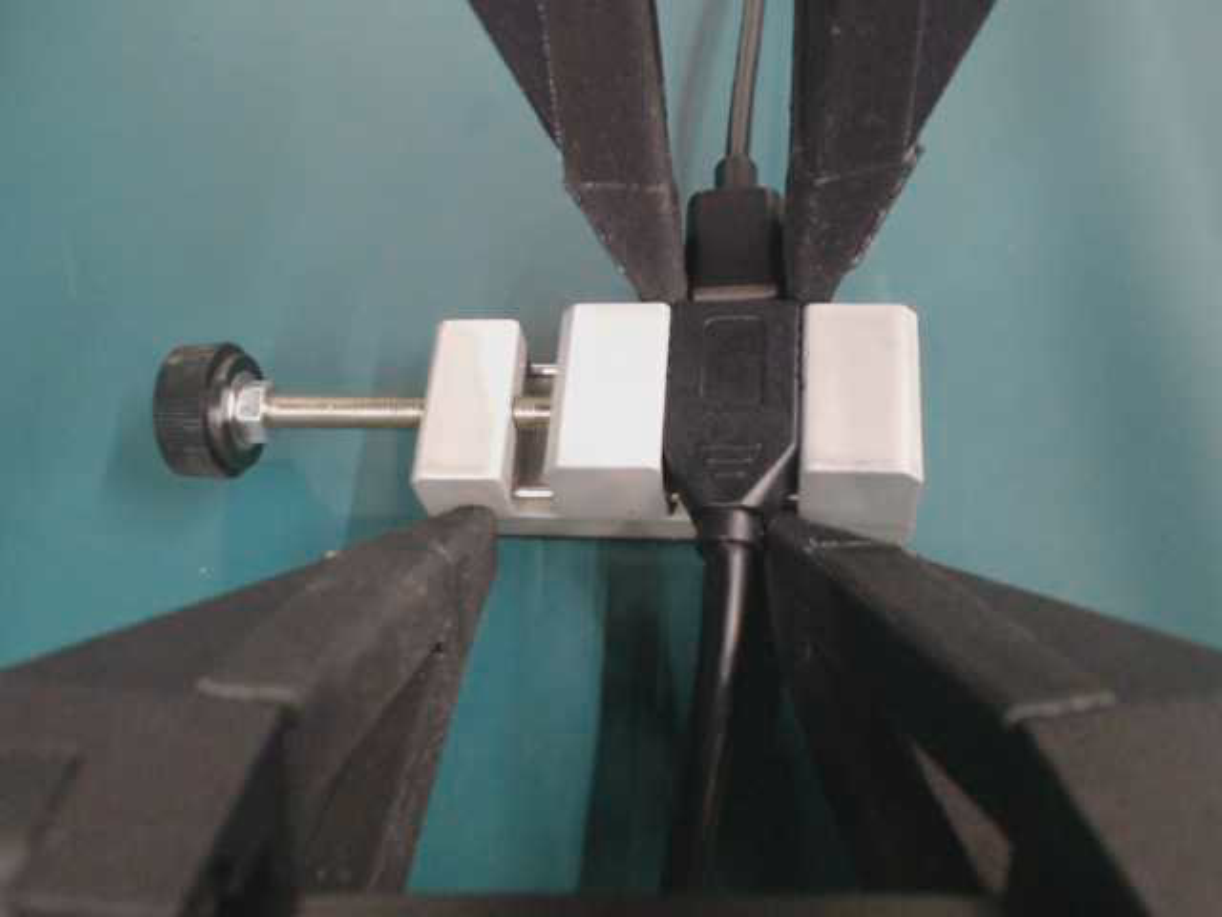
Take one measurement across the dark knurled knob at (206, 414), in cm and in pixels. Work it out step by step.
Actual size ~ 1.9 cm
Edge pixels: (205, 474), (209, 344)
Size in pixels = sqrt((209 - 205)**2 + (474 - 344)**2) = 130 px
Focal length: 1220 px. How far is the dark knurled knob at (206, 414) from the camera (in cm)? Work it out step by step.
Depth = focal length * actual size / size in pixels = 1220 * 1.9 / 130 = 17.8 cm
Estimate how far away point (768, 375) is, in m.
0.158
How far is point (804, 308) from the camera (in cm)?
16.3
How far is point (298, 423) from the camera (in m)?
0.177
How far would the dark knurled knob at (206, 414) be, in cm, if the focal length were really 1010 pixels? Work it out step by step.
Depth = focal length * actual size / size in pixels = 1010 * 1.9 / 130 = 14.8 cm
